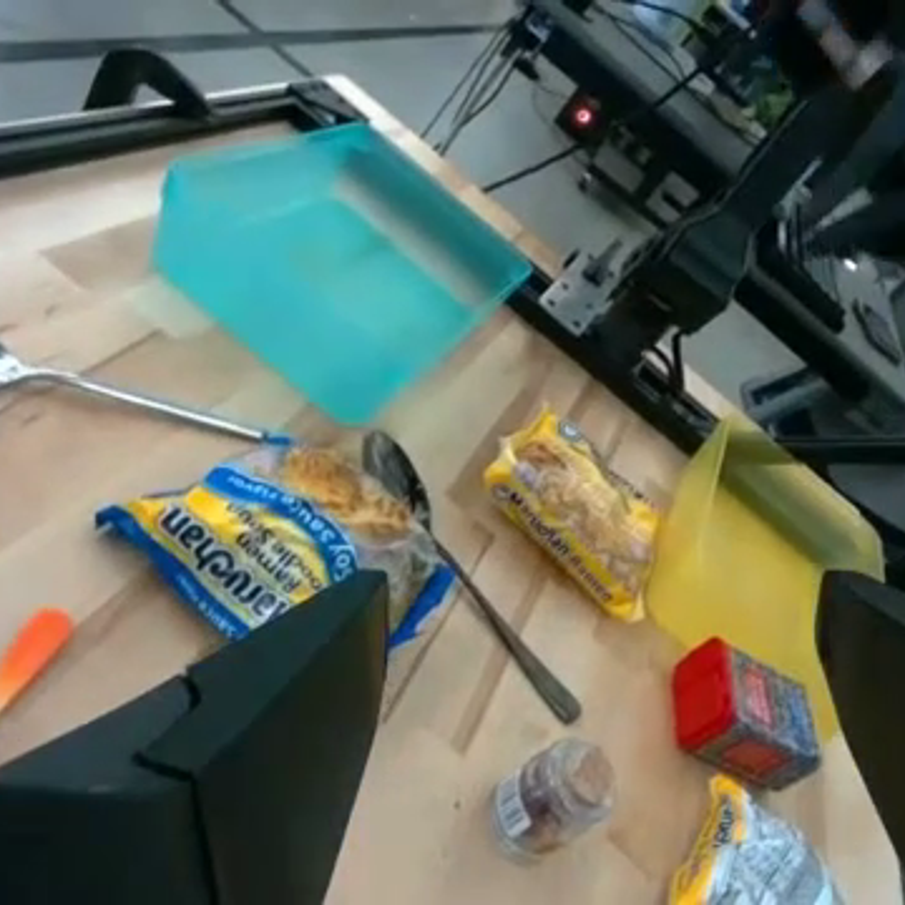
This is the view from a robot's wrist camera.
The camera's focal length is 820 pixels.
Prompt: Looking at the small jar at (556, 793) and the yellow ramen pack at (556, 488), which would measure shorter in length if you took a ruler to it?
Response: The small jar

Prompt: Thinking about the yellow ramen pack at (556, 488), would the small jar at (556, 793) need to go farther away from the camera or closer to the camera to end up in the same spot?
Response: Farther

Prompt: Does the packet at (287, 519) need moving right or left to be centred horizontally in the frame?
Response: Right

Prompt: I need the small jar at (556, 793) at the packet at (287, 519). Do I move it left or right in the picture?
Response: Left

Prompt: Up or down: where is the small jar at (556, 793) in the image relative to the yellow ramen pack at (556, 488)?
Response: Down

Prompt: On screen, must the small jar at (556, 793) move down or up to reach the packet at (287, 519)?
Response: Up

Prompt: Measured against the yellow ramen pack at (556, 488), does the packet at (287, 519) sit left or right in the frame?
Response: Left

